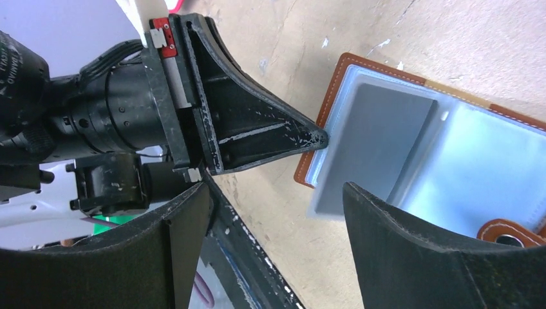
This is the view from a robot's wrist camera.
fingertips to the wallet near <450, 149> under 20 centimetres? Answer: Yep
